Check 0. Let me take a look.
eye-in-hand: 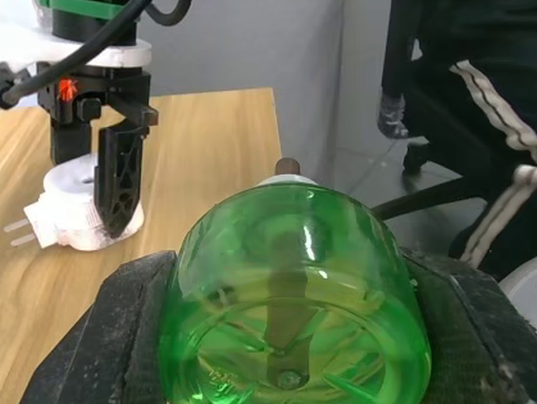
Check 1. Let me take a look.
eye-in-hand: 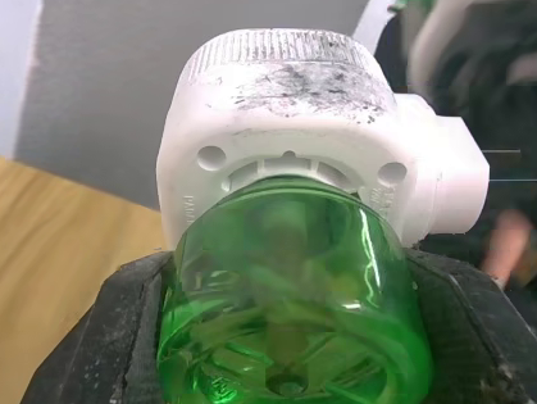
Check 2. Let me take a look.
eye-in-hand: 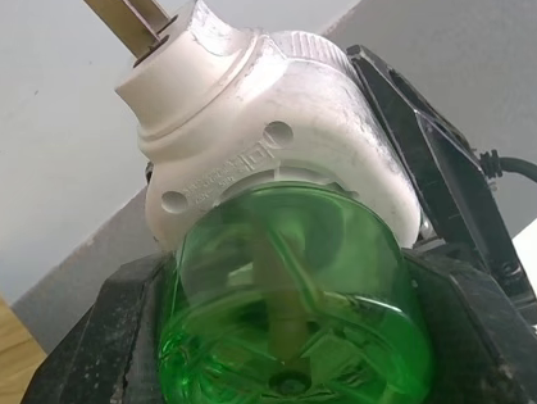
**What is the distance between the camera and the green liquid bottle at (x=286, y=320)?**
Approximately 7.5 centimeters.

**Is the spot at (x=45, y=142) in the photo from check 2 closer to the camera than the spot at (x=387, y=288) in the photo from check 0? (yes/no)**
No.

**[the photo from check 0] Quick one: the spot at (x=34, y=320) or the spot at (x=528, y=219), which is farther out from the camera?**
The spot at (x=528, y=219).

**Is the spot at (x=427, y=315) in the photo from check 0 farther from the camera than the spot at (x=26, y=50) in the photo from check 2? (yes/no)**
No.

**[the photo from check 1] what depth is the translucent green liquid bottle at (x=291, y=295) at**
Approximately 6.9 centimeters.

